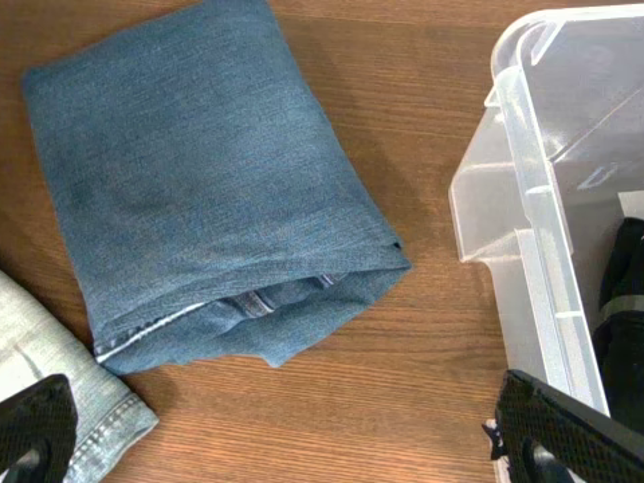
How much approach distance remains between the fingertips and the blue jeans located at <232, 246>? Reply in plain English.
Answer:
Depth-wise, along the approach, the blue jeans located at <232, 246> lies in front of the fingers by 15.5 cm.
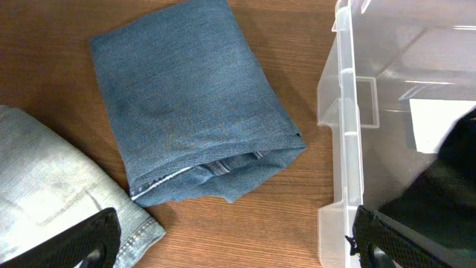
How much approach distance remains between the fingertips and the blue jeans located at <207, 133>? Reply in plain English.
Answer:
Depth-wise, along the approach, the blue jeans located at <207, 133> lies in front of the fingers by 15.6 cm.
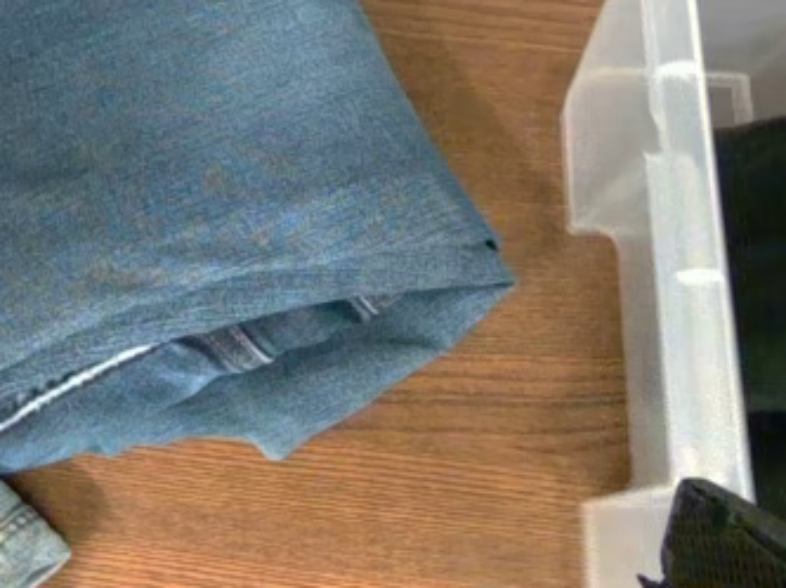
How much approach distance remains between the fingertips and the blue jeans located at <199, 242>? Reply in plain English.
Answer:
Depth-wise, along the approach, the blue jeans located at <199, 242> lies in front of the fingers by 15.7 cm.
